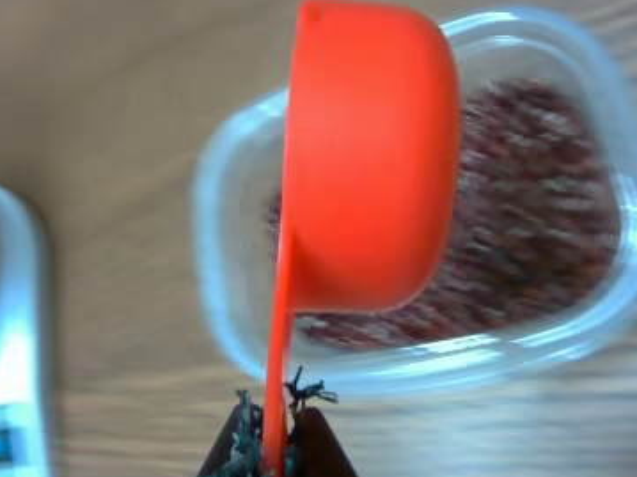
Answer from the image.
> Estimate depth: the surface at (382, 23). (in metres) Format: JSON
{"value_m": 0.098}
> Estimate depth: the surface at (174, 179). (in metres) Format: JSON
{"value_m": 0.339}
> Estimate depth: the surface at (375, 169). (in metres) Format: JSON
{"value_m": 0.091}
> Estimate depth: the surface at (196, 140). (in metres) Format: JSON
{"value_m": 0.337}
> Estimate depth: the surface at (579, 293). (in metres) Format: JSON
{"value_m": 0.201}
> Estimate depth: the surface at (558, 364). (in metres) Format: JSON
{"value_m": 0.233}
